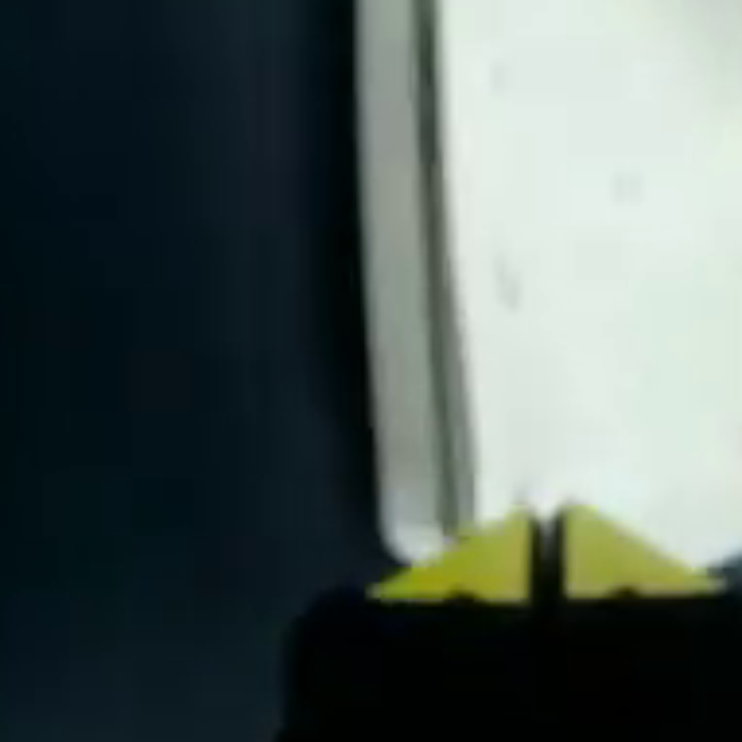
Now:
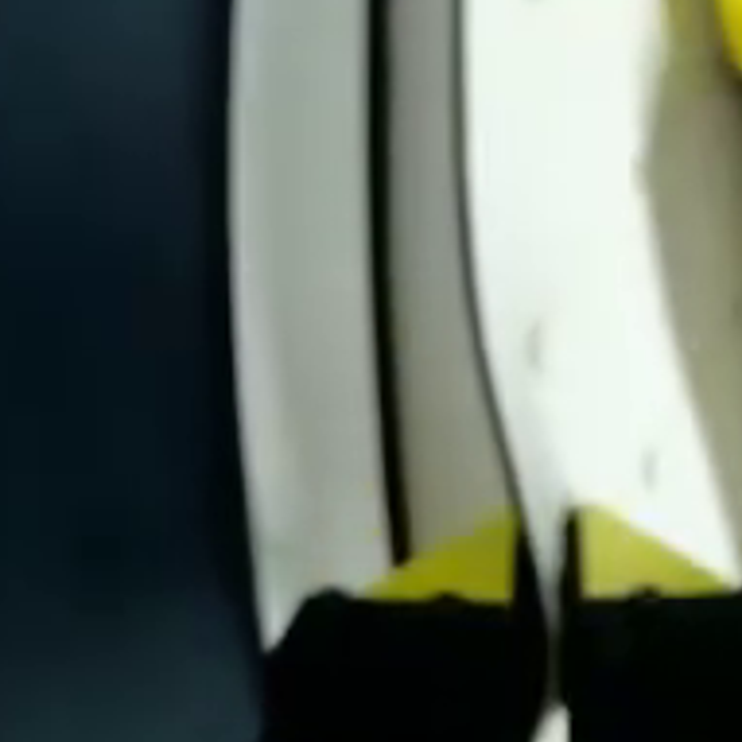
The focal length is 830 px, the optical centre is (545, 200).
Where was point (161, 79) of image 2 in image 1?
[232, 85]
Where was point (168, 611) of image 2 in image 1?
[202, 425]
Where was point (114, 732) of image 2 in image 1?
[151, 504]
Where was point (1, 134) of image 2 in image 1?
[130, 112]
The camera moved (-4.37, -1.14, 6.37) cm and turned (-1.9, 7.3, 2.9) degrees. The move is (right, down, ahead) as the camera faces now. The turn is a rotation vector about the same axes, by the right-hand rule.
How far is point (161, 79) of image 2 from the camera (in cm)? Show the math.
In image 1: (232, 85)
Lens distortion: too large to triangulate
Estimated depth ~ 12.0 cm
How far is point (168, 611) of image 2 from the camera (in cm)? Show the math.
In image 1: (202, 425)
Lens distortion: too large to triangulate
Estimated depth ~ 10.9 cm
